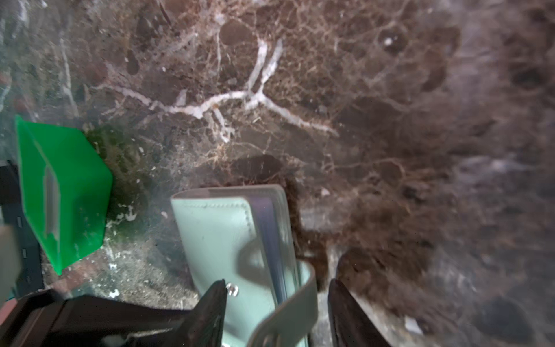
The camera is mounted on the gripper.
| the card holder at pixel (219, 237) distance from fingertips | 1.5 in |
